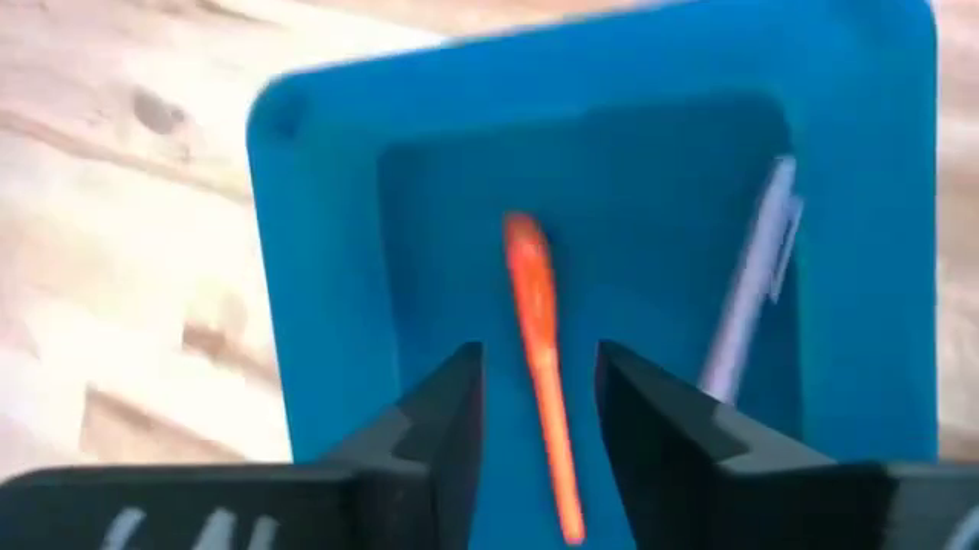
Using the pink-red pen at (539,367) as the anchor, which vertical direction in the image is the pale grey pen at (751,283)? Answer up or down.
up

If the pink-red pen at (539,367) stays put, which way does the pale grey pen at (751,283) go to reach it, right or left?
left

